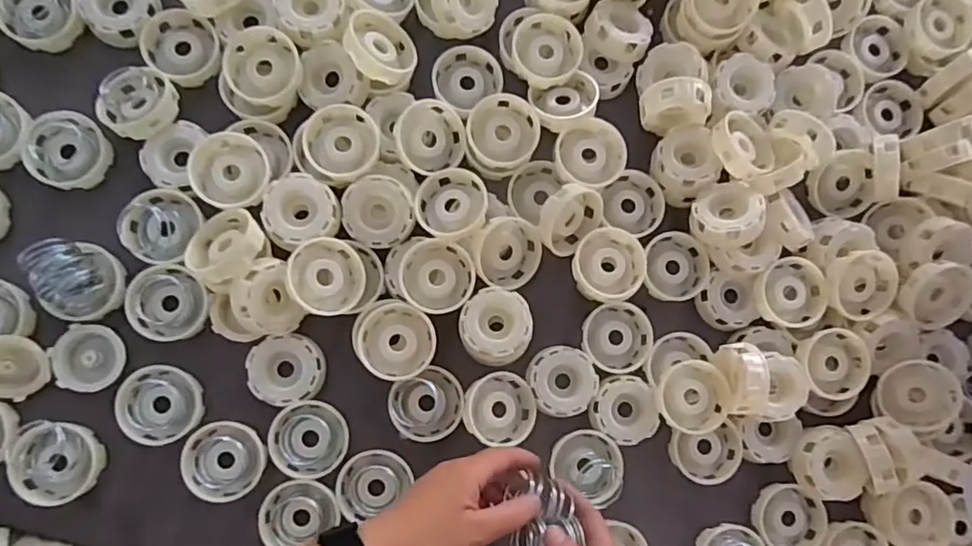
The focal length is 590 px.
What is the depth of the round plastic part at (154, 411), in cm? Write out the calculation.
Edges: (114, 406), (204, 406)
Physical span ≈ 7.8 cm
Apparent span = 204 − 114 = 90 px
Distance from the camera = focal length × physical span / apparent span = 590 × 7.8 / 90 = 51.1 cm
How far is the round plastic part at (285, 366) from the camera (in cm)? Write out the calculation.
Edges: (246, 370), (326, 370)
Physical span ≈ 7.2 cm
Apparent span = 326 − 246 = 80 px
Distance from the camera = focal length × physical span / apparent span = 590 × 7.2 / 80 = 53.1 cm
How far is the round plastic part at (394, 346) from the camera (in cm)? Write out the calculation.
Edges: (352, 340), (436, 340)
Physical span ≈ 7.5 cm
Apparent span = 436 − 352 = 84 px
Distance from the camera = focal length × physical span / apparent span = 590 × 7.5 / 84 = 52.7 cm
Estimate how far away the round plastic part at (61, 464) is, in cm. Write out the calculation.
Edges: (4, 463), (106, 463)
Physical span ≈ 8.7 cm
Apparent span = 106 − 4 = 102 px
Distance from the camera = focal length × physical span / apparent span = 590 × 8.7 / 102 = 50.3 cm
